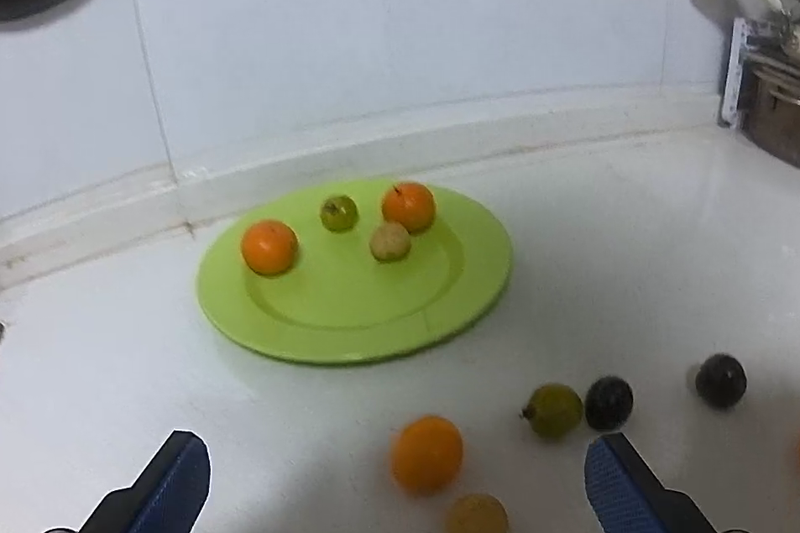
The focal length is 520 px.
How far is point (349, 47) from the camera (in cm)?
41.9
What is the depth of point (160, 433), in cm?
25.7
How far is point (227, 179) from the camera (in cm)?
43.4
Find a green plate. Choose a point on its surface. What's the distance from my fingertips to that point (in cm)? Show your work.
Where the fingertips would meet: at (396, 431), depth ≈ 13.1 cm
Green plate: at (335, 308), depth ≈ 32.8 cm
Ahead = object depth − fingertip depth = 32.8 − 13.1 = 19.7 cm
Right of the fingertips ≈ -3.9 cm
Down from the fingertips ≈ -2.7 cm
Total distance = √(ahead² + right² + down²) = √(19.7² + (-3.9)² + (-2.7)²) = 20.3 cm
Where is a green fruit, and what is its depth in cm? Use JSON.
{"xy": [554, 407], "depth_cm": 23.1}
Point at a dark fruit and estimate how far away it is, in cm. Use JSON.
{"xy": [722, 380], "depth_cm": 23.2}
